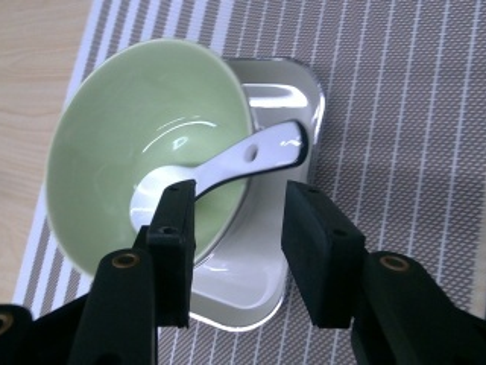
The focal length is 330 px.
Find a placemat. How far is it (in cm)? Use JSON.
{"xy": [407, 58], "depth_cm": 17.5}
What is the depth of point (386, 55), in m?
0.180
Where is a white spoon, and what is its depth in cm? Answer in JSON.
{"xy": [274, 149], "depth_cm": 11.4}
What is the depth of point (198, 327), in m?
0.199
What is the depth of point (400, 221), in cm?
16.2
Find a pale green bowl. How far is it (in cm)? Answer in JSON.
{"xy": [157, 113], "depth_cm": 20.4}
